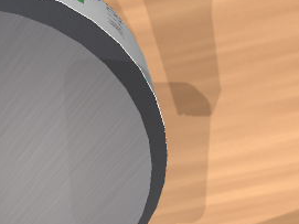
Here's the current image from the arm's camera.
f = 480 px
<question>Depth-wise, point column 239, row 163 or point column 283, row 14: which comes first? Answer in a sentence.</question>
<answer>That's point column 283, row 14.</answer>
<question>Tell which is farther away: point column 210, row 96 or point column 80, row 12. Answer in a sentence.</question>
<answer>Point column 210, row 96 is deeper.</answer>
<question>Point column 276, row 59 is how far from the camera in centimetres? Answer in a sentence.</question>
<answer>The camera is 13.9cm from point column 276, row 59.</answer>
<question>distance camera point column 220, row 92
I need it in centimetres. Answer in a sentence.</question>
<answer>The depth is 14.2cm.</answer>
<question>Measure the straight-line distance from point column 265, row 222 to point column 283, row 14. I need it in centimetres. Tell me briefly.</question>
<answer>About 6.9cm.</answer>
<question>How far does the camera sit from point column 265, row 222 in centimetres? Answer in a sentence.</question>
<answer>The depth is 16.5cm.</answer>
